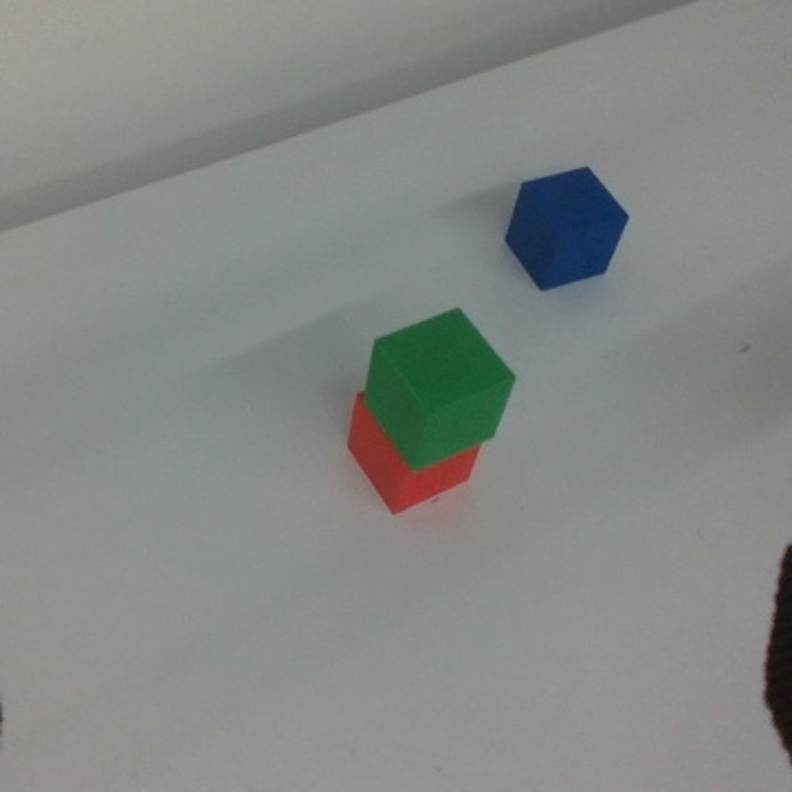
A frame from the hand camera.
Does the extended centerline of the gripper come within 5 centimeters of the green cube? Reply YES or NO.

NO

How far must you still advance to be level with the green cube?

About 33.2 centimeters

